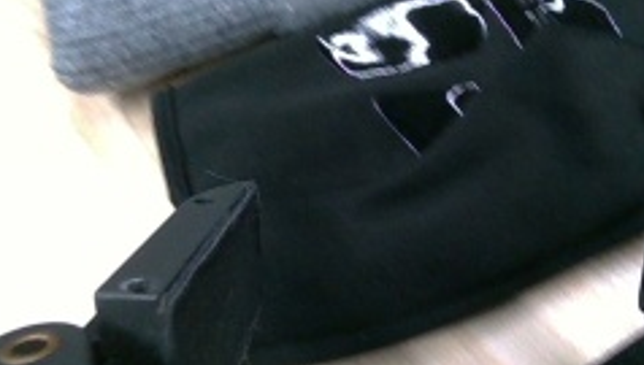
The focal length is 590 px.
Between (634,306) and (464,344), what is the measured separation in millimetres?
38

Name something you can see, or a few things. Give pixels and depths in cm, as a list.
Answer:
- black glove (499, 150): 12.7 cm

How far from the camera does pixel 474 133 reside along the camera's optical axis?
0.131m

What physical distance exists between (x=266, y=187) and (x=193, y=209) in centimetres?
5.0

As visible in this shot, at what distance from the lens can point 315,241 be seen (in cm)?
12.4

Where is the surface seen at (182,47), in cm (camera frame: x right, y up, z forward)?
(-3.7, 3.7, 16.6)

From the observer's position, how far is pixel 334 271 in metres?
0.123

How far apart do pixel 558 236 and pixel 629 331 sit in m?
0.026

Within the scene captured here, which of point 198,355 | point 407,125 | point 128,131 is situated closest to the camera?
point 198,355

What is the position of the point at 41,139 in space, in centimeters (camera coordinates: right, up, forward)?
(-8.1, 1.3, 18.2)

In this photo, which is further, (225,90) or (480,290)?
(225,90)

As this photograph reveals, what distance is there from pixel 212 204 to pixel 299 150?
56 millimetres

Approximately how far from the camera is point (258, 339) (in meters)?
0.126

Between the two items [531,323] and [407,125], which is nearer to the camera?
[531,323]

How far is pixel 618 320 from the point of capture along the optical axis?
0.395 ft

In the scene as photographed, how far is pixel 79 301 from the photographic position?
0.490 ft

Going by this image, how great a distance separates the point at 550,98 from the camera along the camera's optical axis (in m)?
0.134

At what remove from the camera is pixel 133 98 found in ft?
0.601
